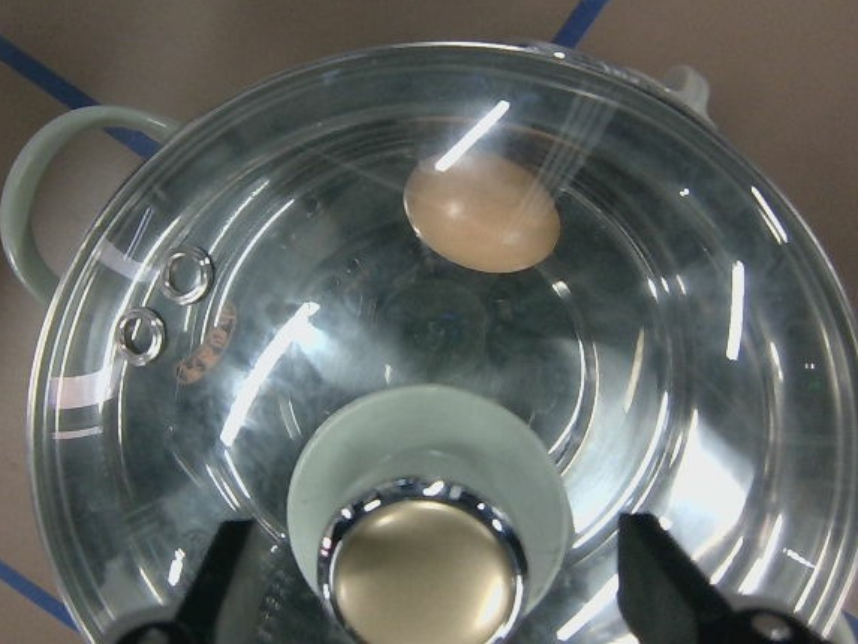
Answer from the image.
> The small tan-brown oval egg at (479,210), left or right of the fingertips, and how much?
right by 1.8 cm
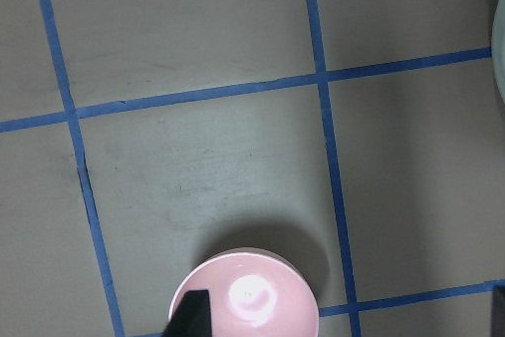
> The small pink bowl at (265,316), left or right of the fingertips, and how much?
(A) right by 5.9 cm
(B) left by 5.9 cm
B
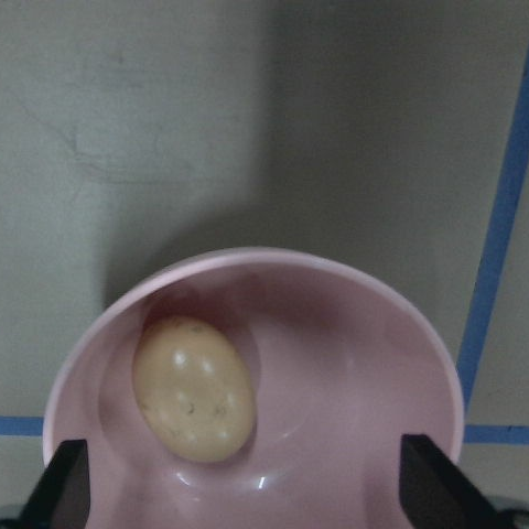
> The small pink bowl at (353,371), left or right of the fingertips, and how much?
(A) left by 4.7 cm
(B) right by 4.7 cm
B
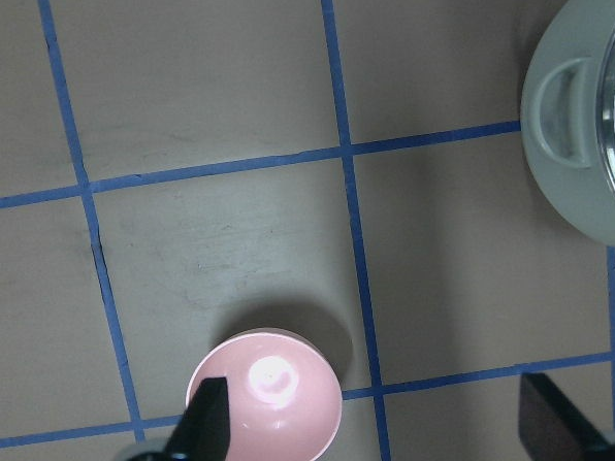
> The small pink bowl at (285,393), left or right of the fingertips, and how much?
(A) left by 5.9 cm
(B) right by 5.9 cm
A
